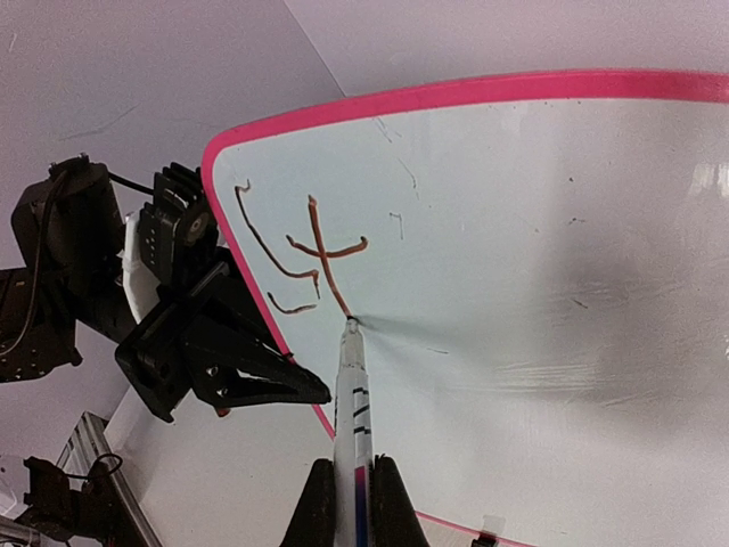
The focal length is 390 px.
further back: the whiteboard near (568,228) or the marker near (352,382) = marker
further back: the spot at pixel (189,73) or the spot at pixel (284,30) = spot at pixel (284,30)
further back: the spot at pixel (79,294) or the spot at pixel (599,515) = spot at pixel (79,294)
further back: the spot at pixel (47,455) or the spot at pixel (583,402) = spot at pixel (47,455)
the spot at pixel (579,381) distance from viewpoint (cm) = 11
